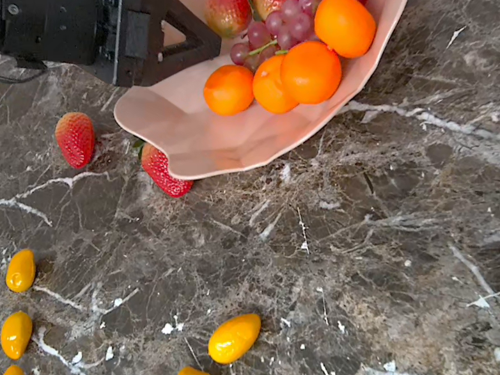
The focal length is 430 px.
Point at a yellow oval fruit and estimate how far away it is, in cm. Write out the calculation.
Location: (234, 336)
Endpoints: (213, 359), (256, 315)
Apparent size = √((256 - 213)² + (359 - 315)²) = 62 px
Real size ≈ 3.9 cm
Distance from the camera = focal length · real size / apparent size = 430 · 3.9 / 62 = 27.0 cm
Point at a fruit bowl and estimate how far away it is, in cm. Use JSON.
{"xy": [209, 144], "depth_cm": 33.5}
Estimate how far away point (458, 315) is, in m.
0.247
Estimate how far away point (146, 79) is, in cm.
30.1
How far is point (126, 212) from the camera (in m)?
0.407
